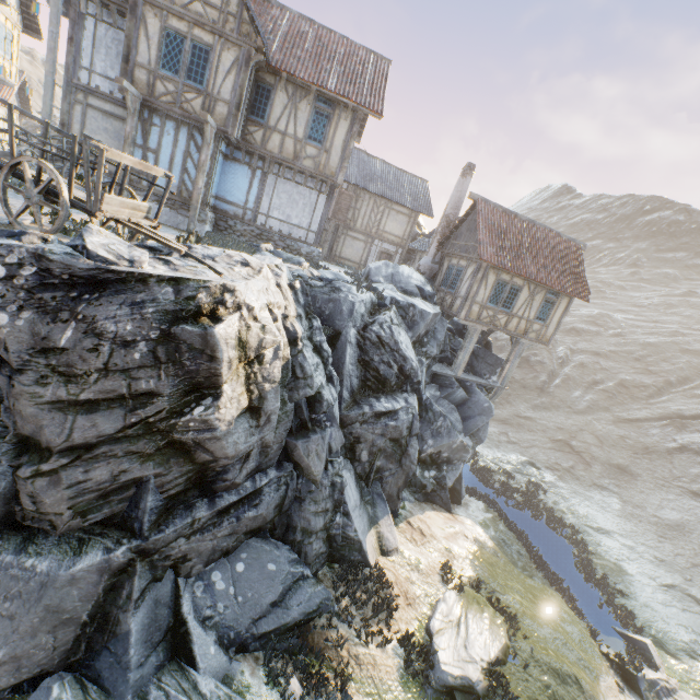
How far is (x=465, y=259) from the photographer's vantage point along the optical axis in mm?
18609

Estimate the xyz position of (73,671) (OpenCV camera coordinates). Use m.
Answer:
(-4.72, 5.49, 5.98)

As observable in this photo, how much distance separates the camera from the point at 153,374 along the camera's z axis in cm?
536

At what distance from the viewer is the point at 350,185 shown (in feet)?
84.4

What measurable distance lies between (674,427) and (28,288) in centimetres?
4222

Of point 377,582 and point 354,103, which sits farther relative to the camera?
point 354,103

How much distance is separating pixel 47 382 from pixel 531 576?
18644 millimetres

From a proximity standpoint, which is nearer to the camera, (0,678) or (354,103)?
(0,678)

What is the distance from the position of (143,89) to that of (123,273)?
39.8ft

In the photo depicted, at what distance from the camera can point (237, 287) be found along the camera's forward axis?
5.92 metres

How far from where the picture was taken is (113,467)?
547 cm

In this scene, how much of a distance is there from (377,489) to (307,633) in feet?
16.4

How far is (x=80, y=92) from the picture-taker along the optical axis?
13969 mm

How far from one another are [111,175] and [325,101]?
9.72m

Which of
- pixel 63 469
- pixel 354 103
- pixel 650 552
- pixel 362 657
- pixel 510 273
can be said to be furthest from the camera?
pixel 650 552

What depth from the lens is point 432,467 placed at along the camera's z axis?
667 inches

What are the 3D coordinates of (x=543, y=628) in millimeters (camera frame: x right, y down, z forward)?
(6709, 9674, 12164)

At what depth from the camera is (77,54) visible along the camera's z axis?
533 inches

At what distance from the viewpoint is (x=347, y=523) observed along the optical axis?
33.6 ft

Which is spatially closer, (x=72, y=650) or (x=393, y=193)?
(x=72, y=650)

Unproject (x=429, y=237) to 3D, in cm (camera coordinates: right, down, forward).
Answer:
(567, -802, 2503)

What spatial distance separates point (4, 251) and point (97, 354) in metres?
1.57

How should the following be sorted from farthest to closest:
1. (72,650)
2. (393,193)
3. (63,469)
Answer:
(393,193)
(72,650)
(63,469)
